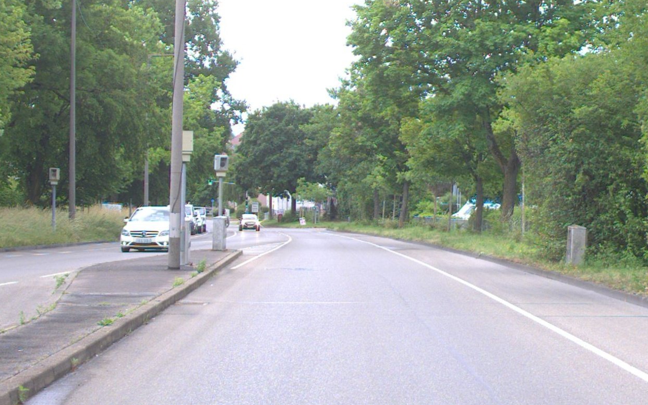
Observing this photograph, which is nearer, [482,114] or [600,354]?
[600,354]

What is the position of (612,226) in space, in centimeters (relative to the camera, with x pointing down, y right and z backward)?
(54, 648, -3990)

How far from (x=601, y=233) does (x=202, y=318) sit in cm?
1753

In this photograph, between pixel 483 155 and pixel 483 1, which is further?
pixel 483 155

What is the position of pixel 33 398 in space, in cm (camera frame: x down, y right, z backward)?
(141, -211, -1306)

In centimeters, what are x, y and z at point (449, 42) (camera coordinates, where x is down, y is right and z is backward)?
(-618, 486, -6932)

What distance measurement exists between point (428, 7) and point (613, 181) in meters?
28.1

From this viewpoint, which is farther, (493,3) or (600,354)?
(493,3)

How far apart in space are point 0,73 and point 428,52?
1561cm

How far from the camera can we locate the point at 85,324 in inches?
806

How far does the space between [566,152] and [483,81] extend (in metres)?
23.8

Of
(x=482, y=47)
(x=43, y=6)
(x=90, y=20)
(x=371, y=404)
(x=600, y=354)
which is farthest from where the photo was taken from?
(x=90, y=20)

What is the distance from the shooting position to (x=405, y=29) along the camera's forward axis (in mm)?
67673

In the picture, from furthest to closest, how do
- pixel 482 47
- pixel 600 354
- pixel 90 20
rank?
pixel 90 20
pixel 482 47
pixel 600 354

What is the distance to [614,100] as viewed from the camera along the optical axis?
3898cm

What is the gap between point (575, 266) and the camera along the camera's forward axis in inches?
1489

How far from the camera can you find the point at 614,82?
125 feet

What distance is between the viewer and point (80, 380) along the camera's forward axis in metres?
15.2

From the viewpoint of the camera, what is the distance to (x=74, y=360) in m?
15.6

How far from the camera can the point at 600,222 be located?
41.7m

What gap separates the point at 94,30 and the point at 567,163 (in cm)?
4236

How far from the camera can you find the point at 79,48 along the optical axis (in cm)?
7625

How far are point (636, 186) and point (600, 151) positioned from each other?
112 cm
